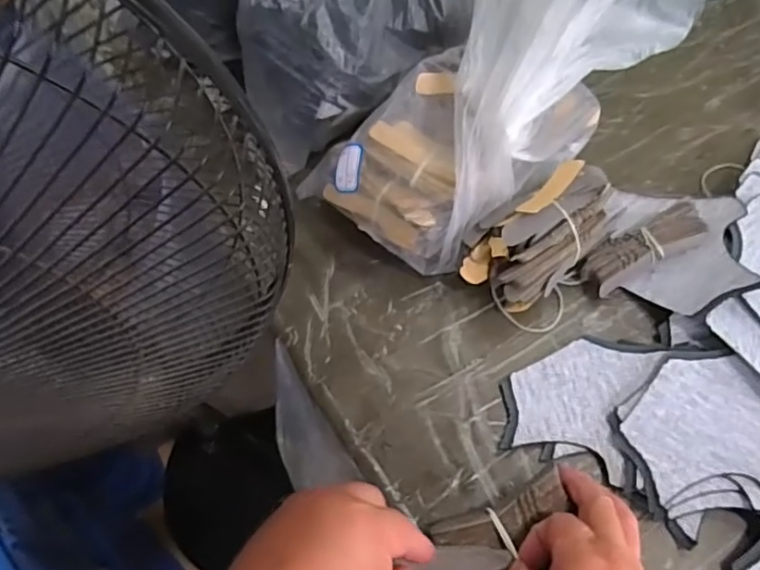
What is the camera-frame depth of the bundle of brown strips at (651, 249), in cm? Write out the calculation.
Edges: (582, 280), (699, 215)
Actual size across the view ≈ 10.2 cm
Size in pixels = √((699 − 582)² + (280 − 215)²) = 134 px
Focal length ≈ 600 px
Depth = focal length × actual size ÷ size in pixels = 600 × 10.2 ÷ 134 = 45.7 cm
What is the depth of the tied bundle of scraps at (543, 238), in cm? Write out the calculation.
Edges: (604, 172), (492, 285)
Actual size across the view ≈ 12.1 cm
Size in pixels = √((604 − 492)² + (285 − 172)²) = 159 px
Depth = focal length × actual size ÷ size in pixels = 600 × 12.1 ÷ 159 = 45.7 cm
